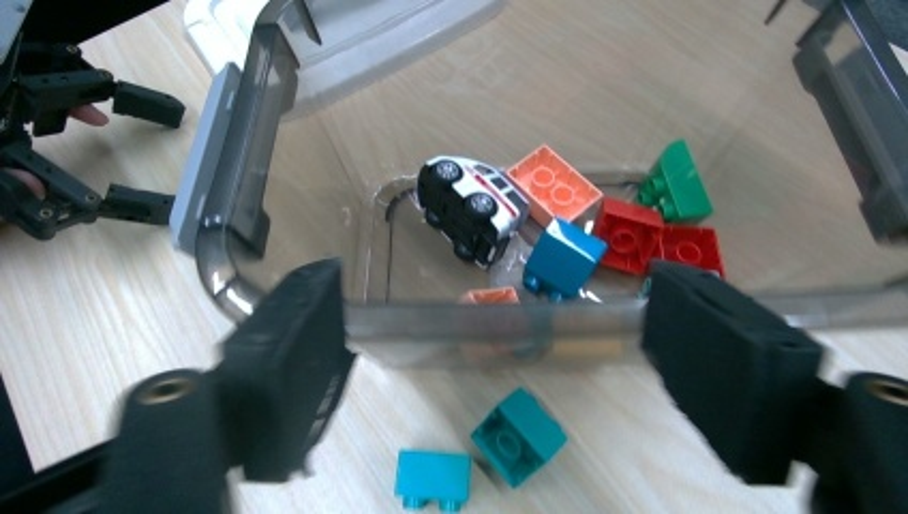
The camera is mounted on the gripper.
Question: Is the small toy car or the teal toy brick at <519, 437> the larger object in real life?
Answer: small toy car

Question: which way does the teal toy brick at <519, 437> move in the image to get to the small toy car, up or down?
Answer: up

